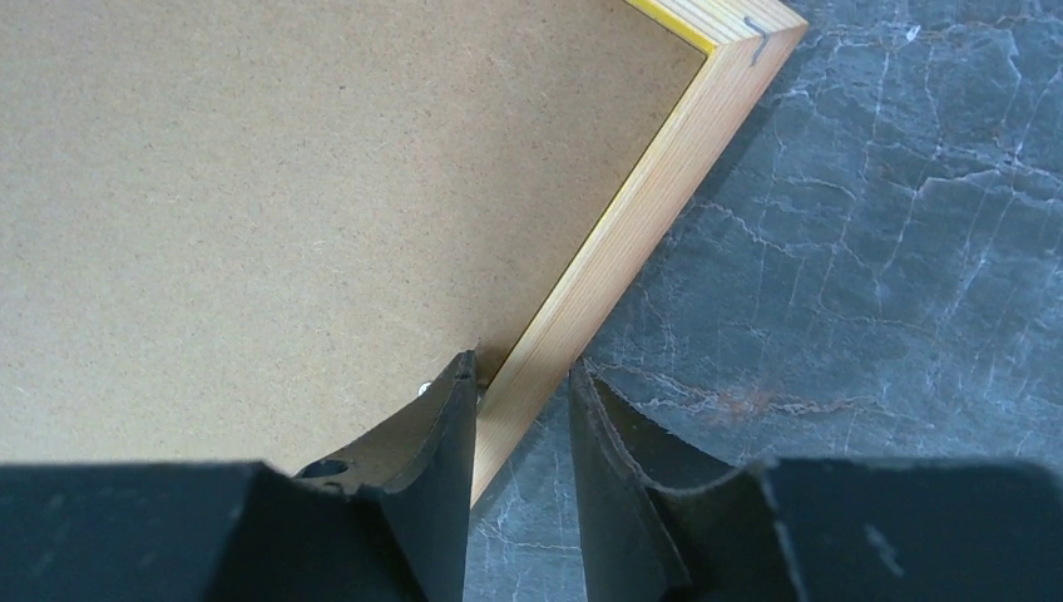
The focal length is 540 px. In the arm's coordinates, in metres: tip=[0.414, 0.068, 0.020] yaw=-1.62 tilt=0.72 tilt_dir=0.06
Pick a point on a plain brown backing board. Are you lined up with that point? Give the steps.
Plain brown backing board: at (311, 178)
Where the gripper would land if lowered vertically: (525, 363)
Offset right in the picture ≈ -0.061 m
Offset up in the picture ≈ 0.050 m
Picture right, in the arm's axes = (cos(yaw), sin(yaw)) = (cos(-1.62), sin(-1.62)) = (-0.049, -0.999)
Picture up, in the arm's axes = (-sin(yaw), cos(yaw)) = (0.999, -0.049)
Move = offset right · picture right + offset up · picture up = -0.061 · (-0.049, -0.999) + 0.050 · (0.999, -0.049) = (0.053, 0.058) m
New position = tip + move = (0.414, 0.068) + (0.053, 0.058) = (0.467, 0.126) m
Distance to move = √(0.053² + 0.058²) = 0.079 m
Lined up (within 0.02 m)? 0.079 ≥ 0.02, so no
